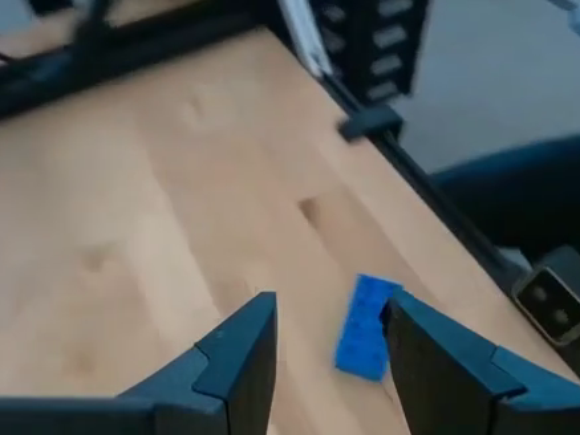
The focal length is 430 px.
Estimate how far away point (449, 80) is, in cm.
167.6
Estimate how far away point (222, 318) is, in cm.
30.5
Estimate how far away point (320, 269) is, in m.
0.32
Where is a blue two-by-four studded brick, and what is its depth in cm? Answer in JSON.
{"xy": [361, 346], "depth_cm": 27.3}
